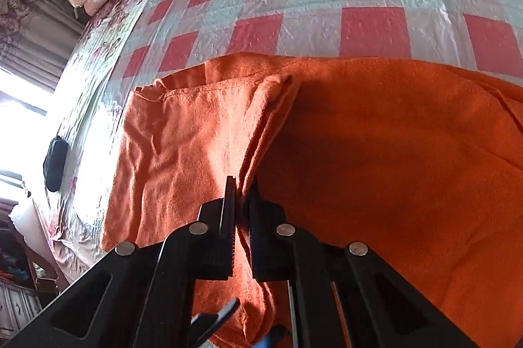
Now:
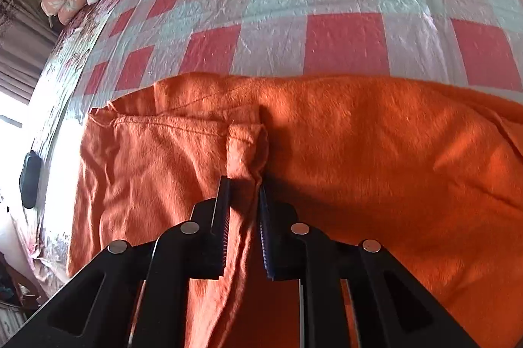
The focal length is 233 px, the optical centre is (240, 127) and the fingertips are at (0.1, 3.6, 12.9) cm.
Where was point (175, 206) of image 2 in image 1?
[224, 164]
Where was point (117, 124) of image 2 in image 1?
[166, 97]
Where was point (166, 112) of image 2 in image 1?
[218, 85]
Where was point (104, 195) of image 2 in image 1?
[150, 164]
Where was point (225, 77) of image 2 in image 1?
[274, 57]
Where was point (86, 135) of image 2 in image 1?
[131, 110]
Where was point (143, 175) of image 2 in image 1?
[192, 140]
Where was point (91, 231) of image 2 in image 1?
[131, 201]
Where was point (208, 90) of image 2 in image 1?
[260, 66]
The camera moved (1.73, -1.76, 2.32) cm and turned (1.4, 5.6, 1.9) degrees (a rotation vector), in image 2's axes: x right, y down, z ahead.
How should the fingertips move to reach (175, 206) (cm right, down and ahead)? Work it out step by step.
Match in image 1: (224, 164)
Lens distortion: too large to triangulate
Depth ≈ 14.1 cm
Right of the camera ≈ -4.2 cm
Down from the camera ≈ 5.2 cm
From the fingertips = (right, down, depth) - fingertips = (-4.2, 5.2, 14.1) - (0.1, 3.6, 12.9) = (-4.3, 1.6, 1.2) cm
Is that point where the fingertips would close? maybe
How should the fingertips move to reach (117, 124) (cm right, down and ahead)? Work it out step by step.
Match in image 1: (166, 97)
Lens distortion: too large to triangulate
Depth ≈ 19.2 cm
Right of the camera ≈ -11.3 cm
Down from the camera ≈ -0.3 cm
From the fingertips = (right, down, depth) - fingertips = (-11.3, -0.3, 19.2) - (0.1, 3.6, 12.9) = (-11.4, -3.9, 6.3) cm
Is that point where the fingertips would close? no
